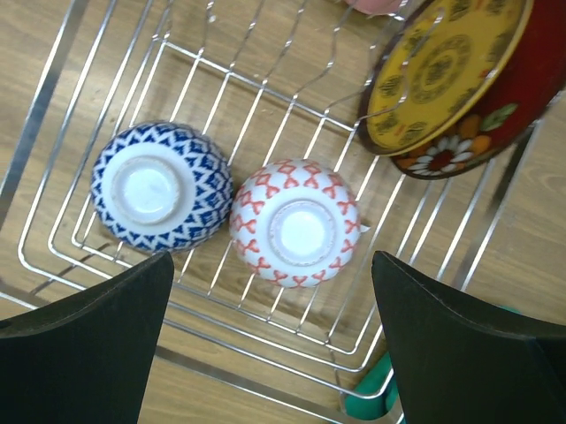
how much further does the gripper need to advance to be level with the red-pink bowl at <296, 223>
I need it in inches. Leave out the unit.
3.2
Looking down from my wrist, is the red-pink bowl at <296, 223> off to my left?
No
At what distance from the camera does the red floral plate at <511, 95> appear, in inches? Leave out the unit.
8.8
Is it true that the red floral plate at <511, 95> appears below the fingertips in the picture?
No
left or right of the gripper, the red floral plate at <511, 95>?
right
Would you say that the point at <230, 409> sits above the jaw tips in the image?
No
